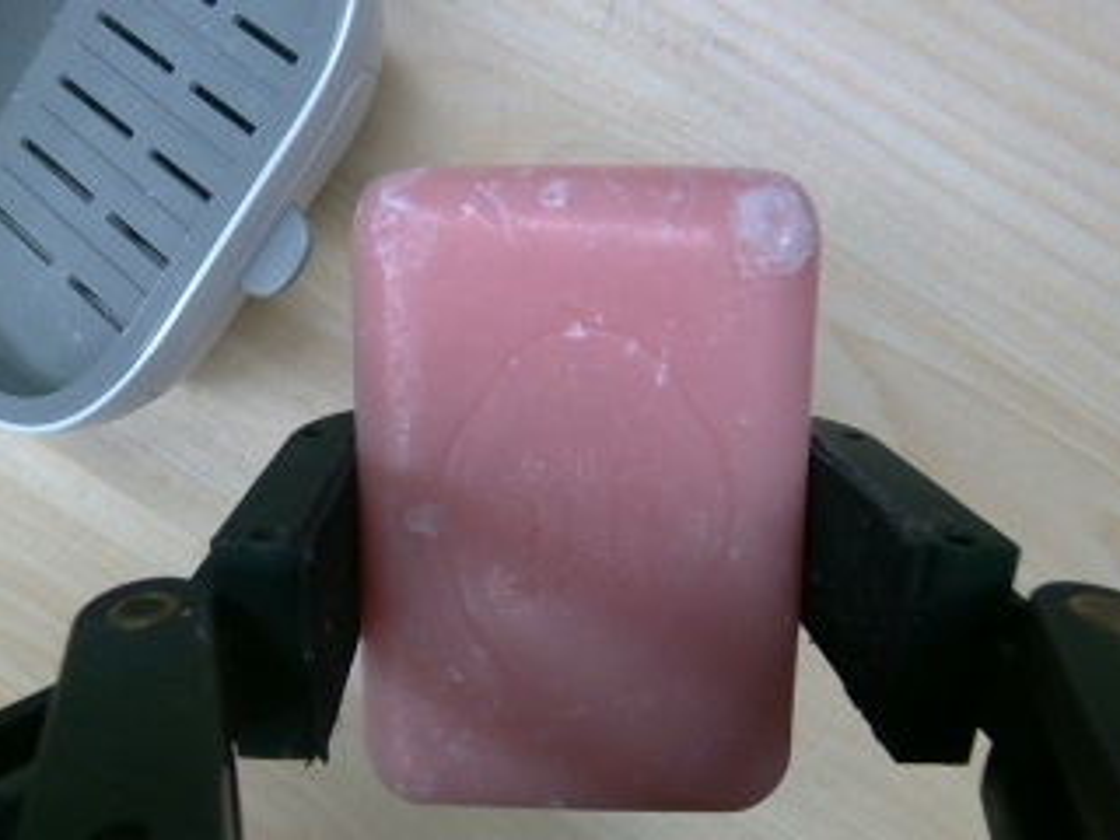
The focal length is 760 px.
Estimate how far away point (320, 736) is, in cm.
7.5
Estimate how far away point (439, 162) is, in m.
0.19
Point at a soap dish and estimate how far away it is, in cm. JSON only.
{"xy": [106, 152], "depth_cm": 16.5}
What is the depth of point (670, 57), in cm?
18.8
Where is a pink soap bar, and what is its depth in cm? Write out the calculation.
Position in the image: (586, 299)
Edge pixels: (362, 488), (803, 488)
Size in the image = 803 − 362 = 441 px
Real size ≈ 4.8 cm
Depth = focal length × real size ÷ size in the image = 760 × 4.8 ÷ 441 = 8.3 cm
